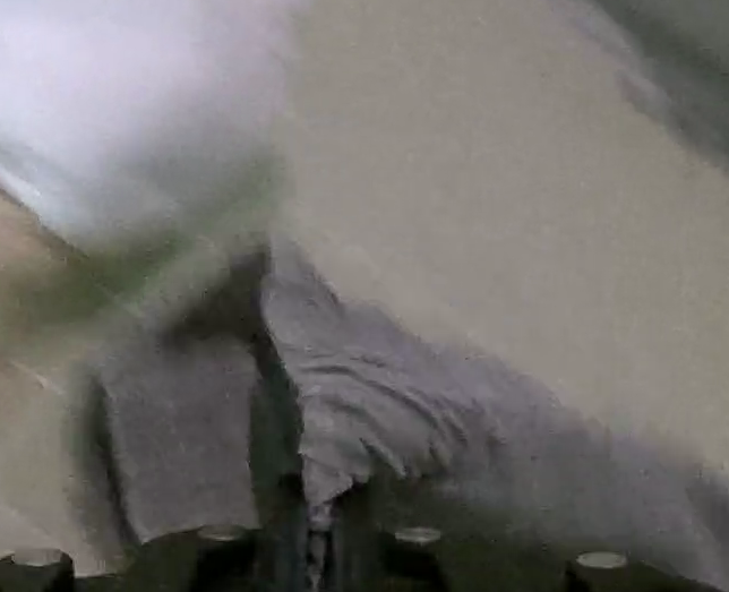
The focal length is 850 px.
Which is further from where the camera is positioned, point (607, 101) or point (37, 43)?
point (607, 101)

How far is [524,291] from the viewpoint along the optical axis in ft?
1.255

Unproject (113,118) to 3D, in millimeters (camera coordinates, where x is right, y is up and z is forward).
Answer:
(-81, 58, 259)

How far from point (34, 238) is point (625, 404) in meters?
0.256

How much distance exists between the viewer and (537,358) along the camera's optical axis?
0.360m

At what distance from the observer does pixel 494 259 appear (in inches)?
15.36

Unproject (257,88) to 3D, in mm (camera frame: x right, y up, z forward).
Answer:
(-41, 80, 314)

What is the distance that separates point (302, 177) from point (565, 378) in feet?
0.491

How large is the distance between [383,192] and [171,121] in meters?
0.139

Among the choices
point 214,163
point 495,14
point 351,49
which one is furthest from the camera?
point 495,14

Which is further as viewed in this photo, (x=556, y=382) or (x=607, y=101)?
(x=607, y=101)

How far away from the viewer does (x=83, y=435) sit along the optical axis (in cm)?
27.4

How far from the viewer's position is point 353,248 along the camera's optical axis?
36.7 cm

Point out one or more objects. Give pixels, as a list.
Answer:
- grey garment [436, 413]

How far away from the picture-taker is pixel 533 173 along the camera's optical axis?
1.438 ft

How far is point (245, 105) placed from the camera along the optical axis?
30.6 centimetres

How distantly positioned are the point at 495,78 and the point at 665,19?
0.132m

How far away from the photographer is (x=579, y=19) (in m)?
0.539
